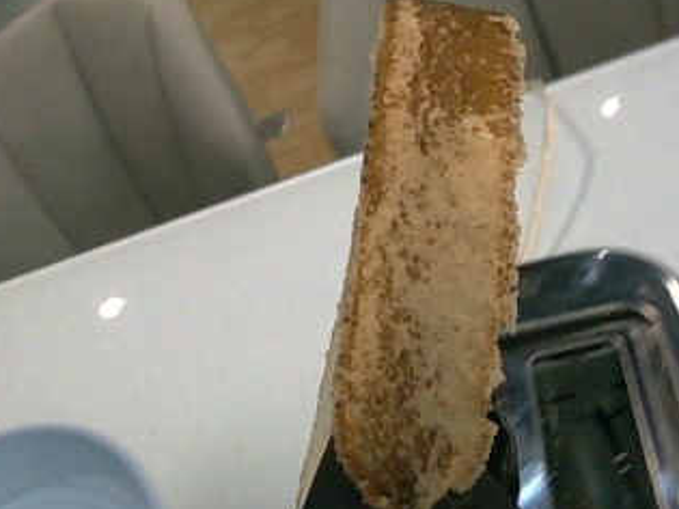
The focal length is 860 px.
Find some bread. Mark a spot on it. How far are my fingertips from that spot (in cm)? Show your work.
Where the fingertips would meet: pixel (352, 414), depth: about 10.0 cm
Bread: pixel (414, 367), depth: about 8.5 cm
Ahead = object depth - fingertip depth = 8.5 - 10.0 = -1.5 cm
Right of the fingertips: about 0.5 cm
Down from the fingertips: about -0.8 cm
Straight-line distance = sqrt(ahead^2 + right^2 + down^2) = sqrt((-1.5)^2 + 0.5^2 + (-0.8)^2) = 1.8 cm
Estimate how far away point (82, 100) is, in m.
1.11
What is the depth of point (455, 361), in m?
0.09
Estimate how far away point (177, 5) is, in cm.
102.4
